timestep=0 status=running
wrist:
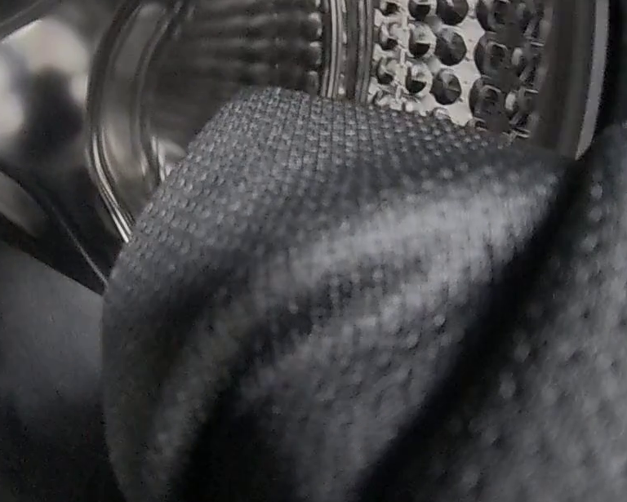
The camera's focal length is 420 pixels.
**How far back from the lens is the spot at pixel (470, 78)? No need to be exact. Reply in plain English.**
It's about 246 mm away.

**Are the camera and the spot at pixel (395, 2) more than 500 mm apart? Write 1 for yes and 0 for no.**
0

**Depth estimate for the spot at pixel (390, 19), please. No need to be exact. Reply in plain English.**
Approximately 275 mm.

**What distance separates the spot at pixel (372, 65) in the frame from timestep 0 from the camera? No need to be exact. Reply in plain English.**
Close to 309 mm.

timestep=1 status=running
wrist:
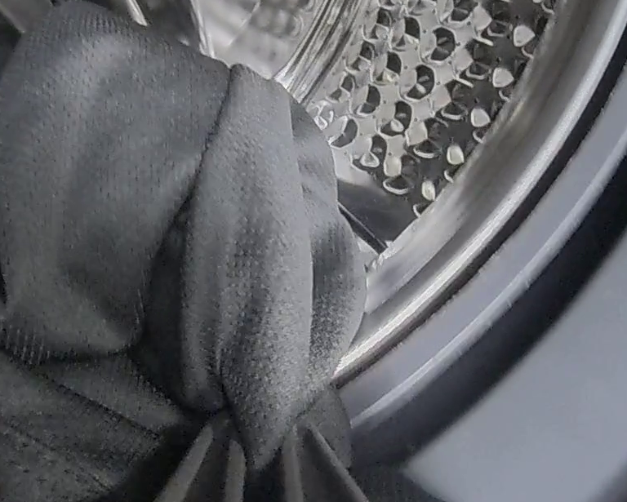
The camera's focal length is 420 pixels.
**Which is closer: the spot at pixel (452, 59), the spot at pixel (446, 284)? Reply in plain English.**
The spot at pixel (446, 284) is the nearer one.

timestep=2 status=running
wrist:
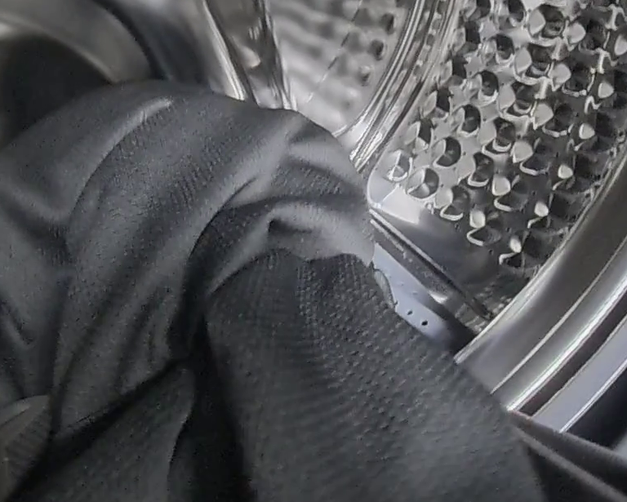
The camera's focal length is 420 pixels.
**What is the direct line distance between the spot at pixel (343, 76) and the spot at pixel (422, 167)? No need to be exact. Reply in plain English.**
Roughly 88 mm.

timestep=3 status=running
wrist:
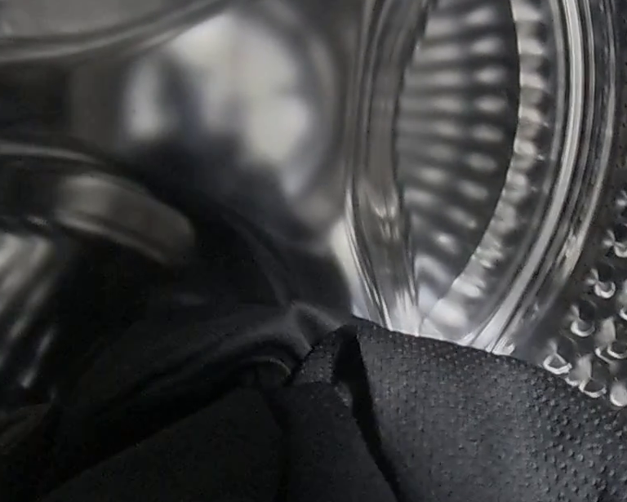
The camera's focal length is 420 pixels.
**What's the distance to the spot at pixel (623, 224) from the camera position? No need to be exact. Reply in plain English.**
239 mm from the camera.

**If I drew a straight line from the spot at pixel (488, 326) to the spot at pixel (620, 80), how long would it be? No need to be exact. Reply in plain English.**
They're about 179 mm apart.

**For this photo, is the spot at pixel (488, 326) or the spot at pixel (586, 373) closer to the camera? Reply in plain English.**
The spot at pixel (586, 373) is closer.

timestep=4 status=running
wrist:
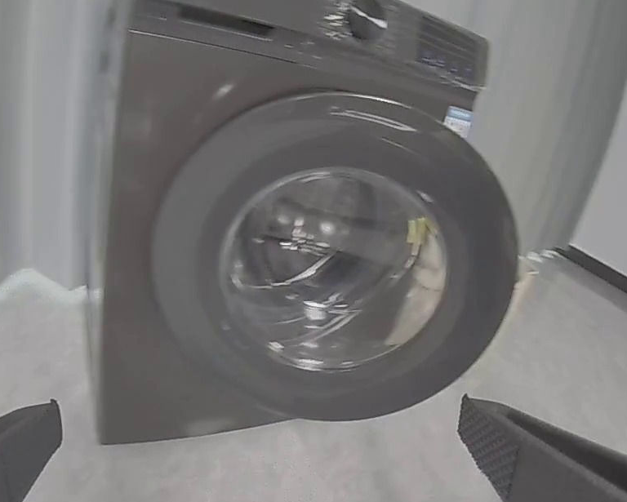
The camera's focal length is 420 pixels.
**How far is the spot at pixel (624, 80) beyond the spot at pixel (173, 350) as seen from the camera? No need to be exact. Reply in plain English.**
1439 mm behind.

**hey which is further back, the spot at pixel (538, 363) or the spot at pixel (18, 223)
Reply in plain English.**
The spot at pixel (538, 363), it's more distant.

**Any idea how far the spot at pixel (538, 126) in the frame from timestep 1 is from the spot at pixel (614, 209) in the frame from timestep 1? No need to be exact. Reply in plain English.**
Approximately 31 mm.

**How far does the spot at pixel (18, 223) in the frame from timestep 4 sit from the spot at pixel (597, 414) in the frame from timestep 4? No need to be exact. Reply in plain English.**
Roughly 1764 mm in a straight line.

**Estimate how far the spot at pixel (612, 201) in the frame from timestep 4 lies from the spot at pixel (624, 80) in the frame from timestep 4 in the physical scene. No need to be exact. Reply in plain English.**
It comes to 712 mm.

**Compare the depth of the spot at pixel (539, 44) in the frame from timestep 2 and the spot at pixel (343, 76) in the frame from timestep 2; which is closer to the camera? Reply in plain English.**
The closer one is the spot at pixel (539, 44) in the frame from timestep 2.

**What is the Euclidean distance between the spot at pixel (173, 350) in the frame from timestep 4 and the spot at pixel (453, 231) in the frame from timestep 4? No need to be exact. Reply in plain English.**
I get 455 mm.

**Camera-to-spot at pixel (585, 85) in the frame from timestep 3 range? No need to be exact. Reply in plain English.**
Looks like 244 mm.

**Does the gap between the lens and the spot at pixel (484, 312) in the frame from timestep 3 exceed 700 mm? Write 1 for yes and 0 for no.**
0

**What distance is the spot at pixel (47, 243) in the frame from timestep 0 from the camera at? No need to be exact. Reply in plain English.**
Looks like 212 mm.

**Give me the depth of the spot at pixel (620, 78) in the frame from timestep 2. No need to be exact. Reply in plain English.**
197 mm.

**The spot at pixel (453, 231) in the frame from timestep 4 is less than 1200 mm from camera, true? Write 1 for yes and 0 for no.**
1

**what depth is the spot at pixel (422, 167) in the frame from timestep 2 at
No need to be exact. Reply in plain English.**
298 mm, roughly.

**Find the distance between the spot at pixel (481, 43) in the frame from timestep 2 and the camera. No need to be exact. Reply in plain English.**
Roughly 266 mm.

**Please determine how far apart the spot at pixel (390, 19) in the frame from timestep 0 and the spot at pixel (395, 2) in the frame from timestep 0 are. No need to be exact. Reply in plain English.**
14 mm or so.

